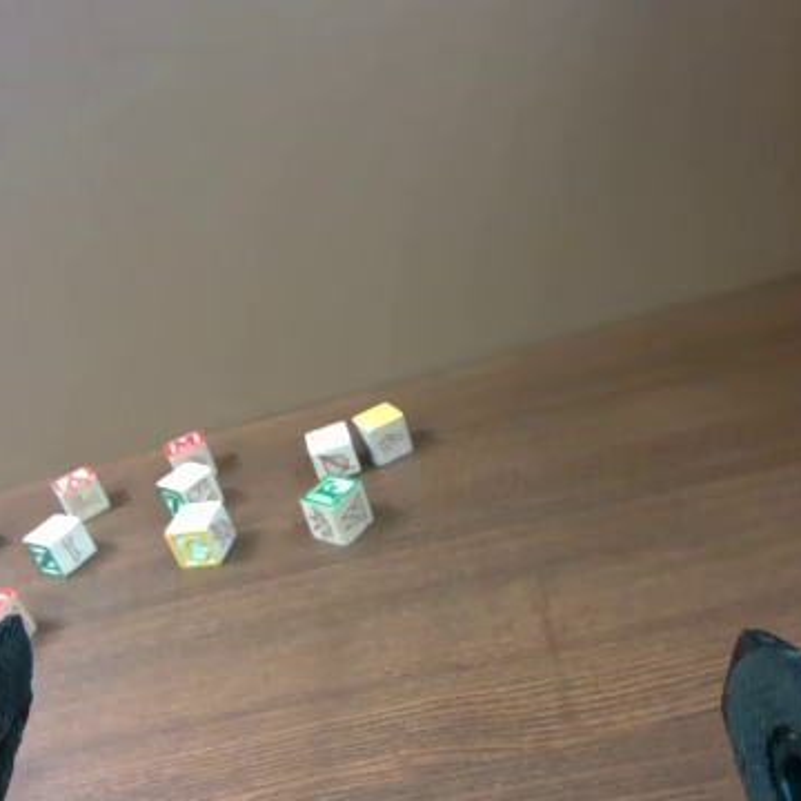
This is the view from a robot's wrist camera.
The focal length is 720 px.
**teleop check: sideways distance from claw to the bird-picture cube at (332, 503)?**
2.9 cm to the left.

**The bird-picture cube at (332, 503): still ahead of the fingertips after they advance 20 cm in the direction they face?**
Yes.

